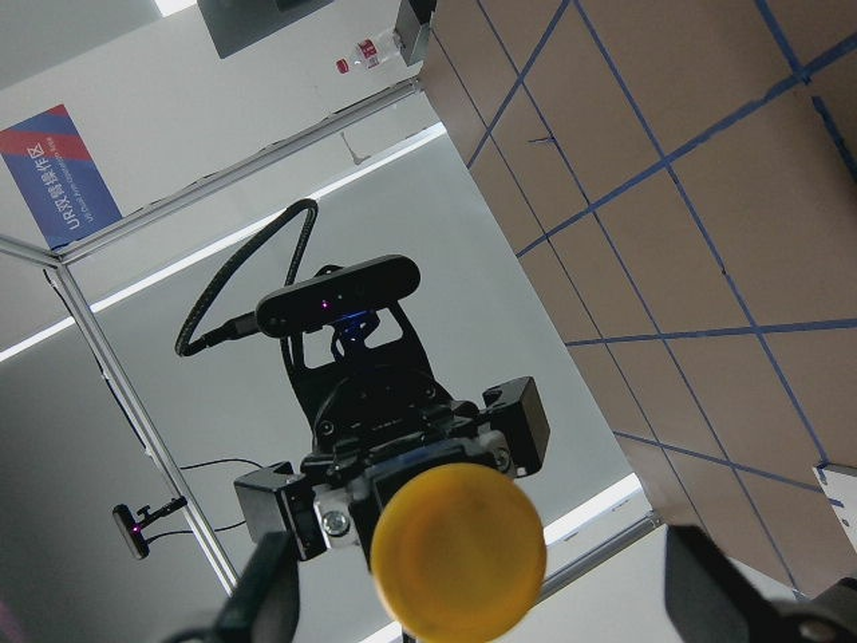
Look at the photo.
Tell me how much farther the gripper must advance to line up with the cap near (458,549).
9 mm.
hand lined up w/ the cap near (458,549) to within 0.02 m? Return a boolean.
True
